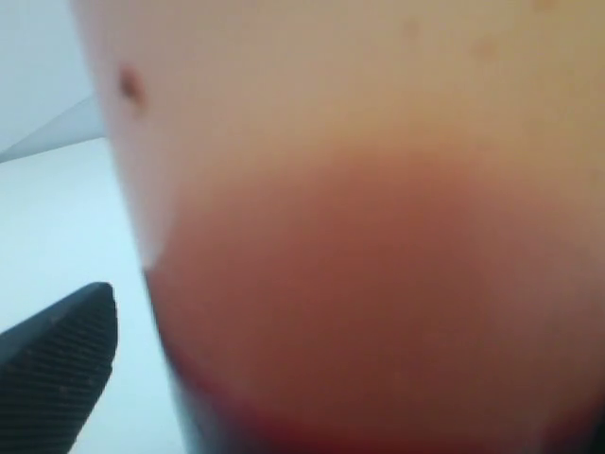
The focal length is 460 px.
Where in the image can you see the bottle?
(378, 266)

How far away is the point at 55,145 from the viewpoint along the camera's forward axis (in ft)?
1.08

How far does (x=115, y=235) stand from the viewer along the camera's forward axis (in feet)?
0.77

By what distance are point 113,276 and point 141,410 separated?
74 mm

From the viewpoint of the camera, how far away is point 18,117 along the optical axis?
1.005ft

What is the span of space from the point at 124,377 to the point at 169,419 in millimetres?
25

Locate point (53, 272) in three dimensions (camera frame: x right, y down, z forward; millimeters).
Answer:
(-110, 30, 209)

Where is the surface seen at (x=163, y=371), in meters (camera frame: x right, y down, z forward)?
(-0.048, 0.057, 0.162)

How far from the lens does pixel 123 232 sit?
238mm

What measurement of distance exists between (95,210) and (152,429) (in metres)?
0.15

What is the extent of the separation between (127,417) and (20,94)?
242mm

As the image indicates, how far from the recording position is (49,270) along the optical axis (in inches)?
8.29

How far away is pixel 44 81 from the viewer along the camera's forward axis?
0.31 meters

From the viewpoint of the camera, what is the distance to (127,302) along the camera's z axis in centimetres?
19.3

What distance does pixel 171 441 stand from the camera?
0.457ft
